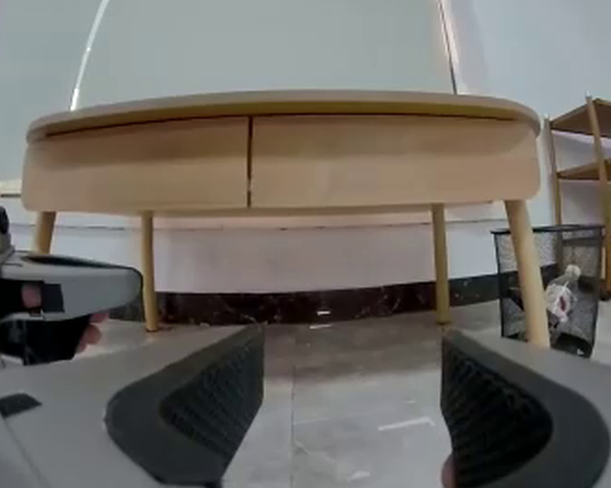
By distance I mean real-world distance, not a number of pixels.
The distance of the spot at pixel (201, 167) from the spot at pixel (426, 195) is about 29 centimetres.
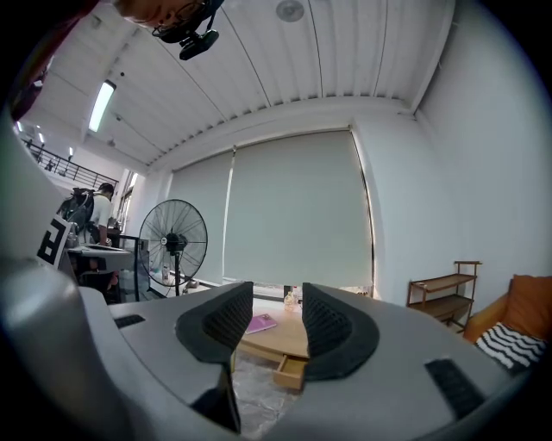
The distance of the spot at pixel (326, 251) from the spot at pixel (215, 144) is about 228 centimetres.
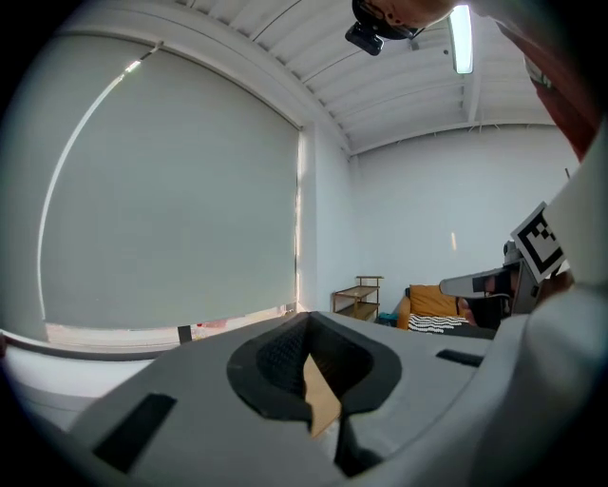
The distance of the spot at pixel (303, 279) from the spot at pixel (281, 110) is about 179 centimetres.
